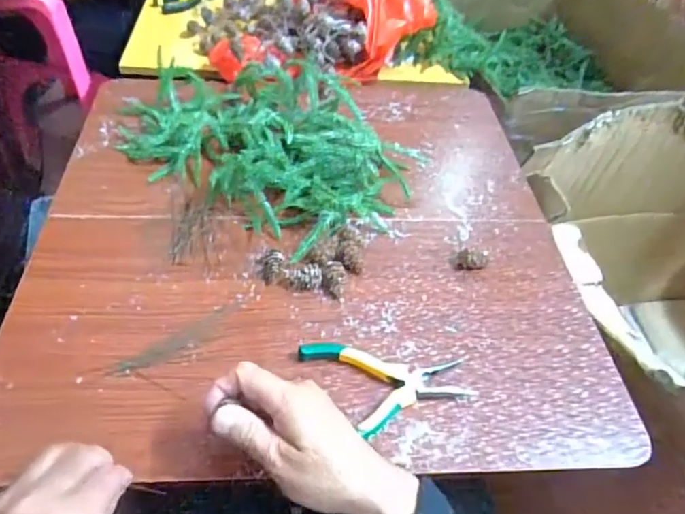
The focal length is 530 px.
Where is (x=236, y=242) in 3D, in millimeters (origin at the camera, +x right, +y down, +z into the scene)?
(-118, -16, 582)

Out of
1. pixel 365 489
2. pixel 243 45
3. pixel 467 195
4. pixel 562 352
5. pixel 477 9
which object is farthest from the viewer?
pixel 477 9

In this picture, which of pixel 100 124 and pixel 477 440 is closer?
pixel 477 440

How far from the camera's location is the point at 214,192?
61.9 cm

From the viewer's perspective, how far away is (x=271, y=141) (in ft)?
2.07

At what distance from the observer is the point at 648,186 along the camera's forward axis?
3.571 ft

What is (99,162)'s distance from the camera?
2.087ft

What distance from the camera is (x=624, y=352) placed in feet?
1.99

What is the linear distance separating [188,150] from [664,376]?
58.0 cm

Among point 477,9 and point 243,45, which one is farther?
point 477,9

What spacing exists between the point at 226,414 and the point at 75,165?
1.351ft

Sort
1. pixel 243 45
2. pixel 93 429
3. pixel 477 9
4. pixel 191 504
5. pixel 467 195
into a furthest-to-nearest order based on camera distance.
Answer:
pixel 477 9 → pixel 243 45 → pixel 467 195 → pixel 191 504 → pixel 93 429

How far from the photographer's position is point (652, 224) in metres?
1.23

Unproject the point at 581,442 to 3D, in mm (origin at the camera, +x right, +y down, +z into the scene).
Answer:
(208, 162, 485)

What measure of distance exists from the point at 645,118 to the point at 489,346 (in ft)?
1.91

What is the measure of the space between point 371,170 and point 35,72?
101.0cm

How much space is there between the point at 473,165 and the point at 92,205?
0.48 meters

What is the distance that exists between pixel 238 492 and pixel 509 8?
1411 millimetres

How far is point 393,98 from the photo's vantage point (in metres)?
0.80

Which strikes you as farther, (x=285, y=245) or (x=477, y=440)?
(x=285, y=245)

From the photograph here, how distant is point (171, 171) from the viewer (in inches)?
24.97

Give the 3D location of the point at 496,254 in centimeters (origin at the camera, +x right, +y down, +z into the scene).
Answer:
(17.1, -0.4, 60.5)

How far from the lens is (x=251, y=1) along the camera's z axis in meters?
0.96
